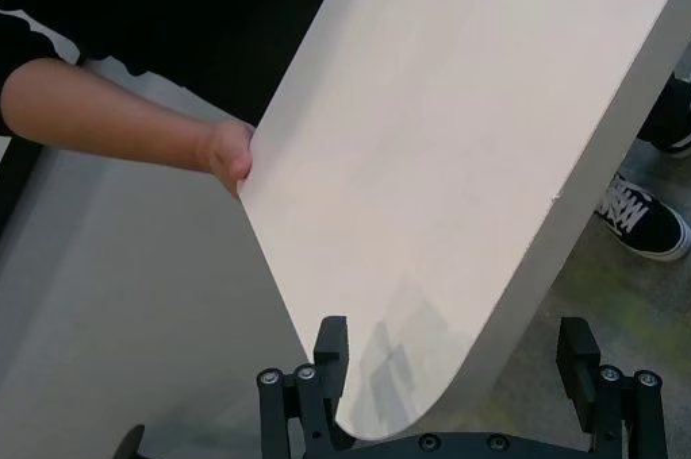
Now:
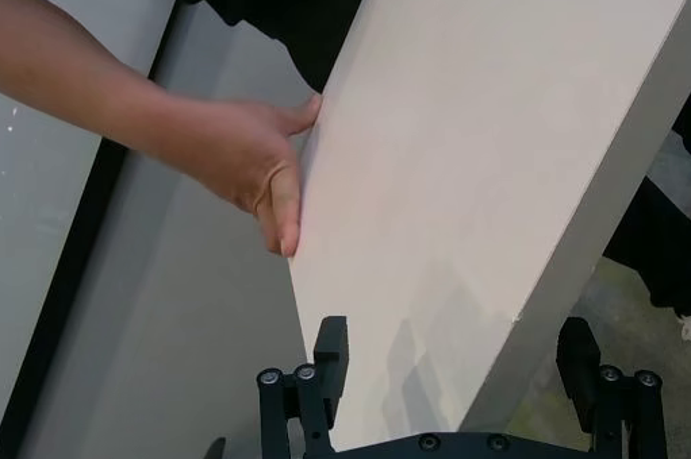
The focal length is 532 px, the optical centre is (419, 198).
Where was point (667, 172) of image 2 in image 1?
hidden
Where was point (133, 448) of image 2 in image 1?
[37, 436]
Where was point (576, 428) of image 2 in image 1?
[504, 419]
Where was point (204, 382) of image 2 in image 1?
[124, 367]
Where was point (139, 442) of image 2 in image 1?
[45, 429]
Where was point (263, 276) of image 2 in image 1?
[196, 258]
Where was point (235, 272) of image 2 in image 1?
[167, 252]
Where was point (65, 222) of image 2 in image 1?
out of view
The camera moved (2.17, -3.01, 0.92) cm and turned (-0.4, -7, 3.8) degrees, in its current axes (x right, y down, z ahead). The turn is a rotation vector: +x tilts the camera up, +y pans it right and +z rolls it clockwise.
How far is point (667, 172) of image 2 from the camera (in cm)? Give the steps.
In image 1: hidden, so can't triangulate
Estimated depth ≈ 110.5 cm
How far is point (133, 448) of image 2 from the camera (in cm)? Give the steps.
In image 1: (37, 436)
Lens distortion: small
Corrected for the turn = (37, 436) rotated by (0.4, 7, -3.8) degrees = (144, 435)
Disparity in y = 435 - 448 = -13 px
Pixels from centre = 435 - 198 = 237 px
Depth = (focal length * move down - pixels from centre * move ahead) / disparity = (532 * (-3.01) - 237 * 0.92) / (-13) = (-1601.32 - 218.04) / (-13) = -1819.36 / (-13) = 140.0 cm
